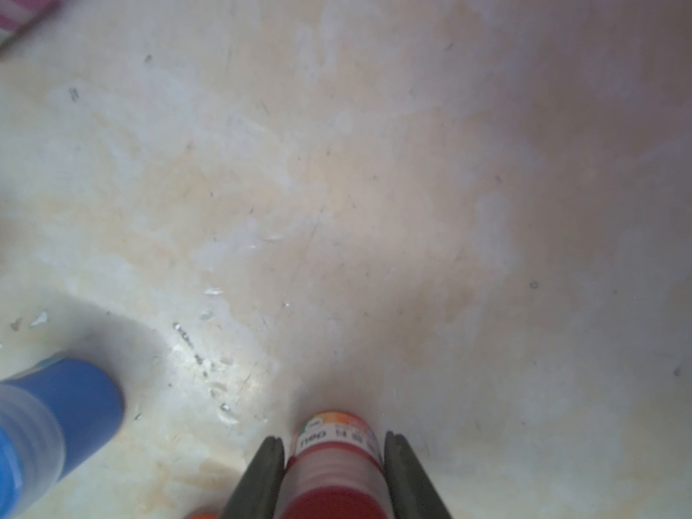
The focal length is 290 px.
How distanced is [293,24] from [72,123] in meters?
0.07

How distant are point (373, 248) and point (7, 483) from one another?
110mm

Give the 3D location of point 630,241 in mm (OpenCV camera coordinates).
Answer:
(93, -5, 99)

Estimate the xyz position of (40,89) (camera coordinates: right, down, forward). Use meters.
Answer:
(-0.095, -0.049, 0.089)

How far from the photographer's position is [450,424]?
0.335 ft

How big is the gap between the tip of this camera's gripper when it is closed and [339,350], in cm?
2.7

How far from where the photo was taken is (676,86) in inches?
3.77

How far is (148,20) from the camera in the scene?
0.291 feet

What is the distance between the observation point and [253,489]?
0.216ft

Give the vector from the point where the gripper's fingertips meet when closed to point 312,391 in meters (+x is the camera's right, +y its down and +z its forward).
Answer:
(-0.009, -0.012, 0.007)

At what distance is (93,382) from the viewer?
8.9cm

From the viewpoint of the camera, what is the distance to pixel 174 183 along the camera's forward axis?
0.303ft

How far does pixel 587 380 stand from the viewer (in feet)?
0.34

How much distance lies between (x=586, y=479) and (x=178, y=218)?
0.17 meters

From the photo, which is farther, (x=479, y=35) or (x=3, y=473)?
(x=479, y=35)

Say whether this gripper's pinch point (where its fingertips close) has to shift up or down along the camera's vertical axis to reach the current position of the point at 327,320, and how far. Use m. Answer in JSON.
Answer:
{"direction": "up", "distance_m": 0.036}

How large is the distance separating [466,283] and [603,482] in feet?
0.28

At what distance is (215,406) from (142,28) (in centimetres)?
11.5

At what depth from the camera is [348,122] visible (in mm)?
93

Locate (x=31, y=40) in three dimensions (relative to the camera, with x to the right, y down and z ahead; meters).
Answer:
(-0.096, -0.062, 0.088)

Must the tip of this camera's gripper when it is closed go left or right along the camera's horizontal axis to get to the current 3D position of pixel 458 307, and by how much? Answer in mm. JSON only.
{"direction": "right", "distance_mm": 41}

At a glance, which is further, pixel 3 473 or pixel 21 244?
pixel 21 244

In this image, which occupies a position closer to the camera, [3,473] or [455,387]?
[3,473]

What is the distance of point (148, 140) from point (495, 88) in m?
0.11

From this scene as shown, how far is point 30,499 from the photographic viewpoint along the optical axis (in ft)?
0.22
